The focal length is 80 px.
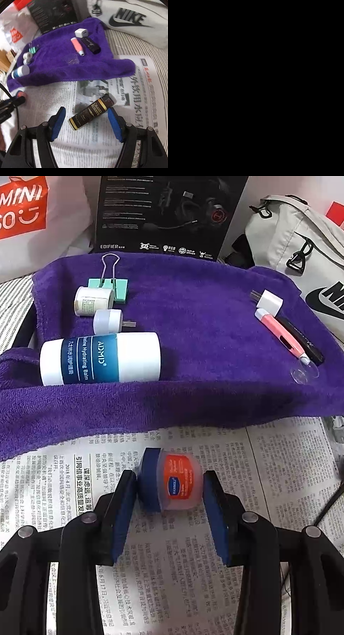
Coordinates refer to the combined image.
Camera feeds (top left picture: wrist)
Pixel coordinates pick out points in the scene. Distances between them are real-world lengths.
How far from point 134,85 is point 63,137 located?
16.1 cm

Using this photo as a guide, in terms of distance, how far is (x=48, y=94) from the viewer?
16.3cm

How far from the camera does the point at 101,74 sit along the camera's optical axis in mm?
132

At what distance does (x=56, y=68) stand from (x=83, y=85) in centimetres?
6.1

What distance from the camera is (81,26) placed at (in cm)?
22.2

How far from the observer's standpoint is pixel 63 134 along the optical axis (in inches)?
4.60

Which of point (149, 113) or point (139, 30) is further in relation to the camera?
point (139, 30)

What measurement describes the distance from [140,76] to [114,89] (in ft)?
0.20

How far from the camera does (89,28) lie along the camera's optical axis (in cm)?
21.9

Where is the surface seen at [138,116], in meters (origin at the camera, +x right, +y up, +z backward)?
(0.090, -0.054, -0.102)

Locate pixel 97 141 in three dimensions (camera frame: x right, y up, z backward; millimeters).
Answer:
(20, -89, -100)

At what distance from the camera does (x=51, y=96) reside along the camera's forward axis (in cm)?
15.8

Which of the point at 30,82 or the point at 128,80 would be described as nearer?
the point at 128,80

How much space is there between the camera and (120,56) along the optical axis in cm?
16.2

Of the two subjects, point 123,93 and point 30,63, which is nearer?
point 123,93

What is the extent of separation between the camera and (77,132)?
0.376ft

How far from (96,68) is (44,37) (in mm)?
280
